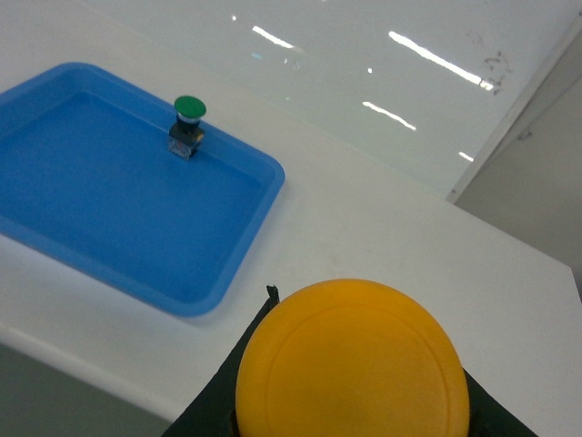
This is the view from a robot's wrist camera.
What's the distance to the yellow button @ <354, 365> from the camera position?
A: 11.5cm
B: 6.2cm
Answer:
B
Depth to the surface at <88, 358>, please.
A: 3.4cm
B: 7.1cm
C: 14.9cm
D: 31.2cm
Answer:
D
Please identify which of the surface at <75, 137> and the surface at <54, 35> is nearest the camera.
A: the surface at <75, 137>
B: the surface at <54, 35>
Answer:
A
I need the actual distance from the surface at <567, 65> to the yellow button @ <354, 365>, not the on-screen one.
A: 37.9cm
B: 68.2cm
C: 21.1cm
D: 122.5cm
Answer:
B
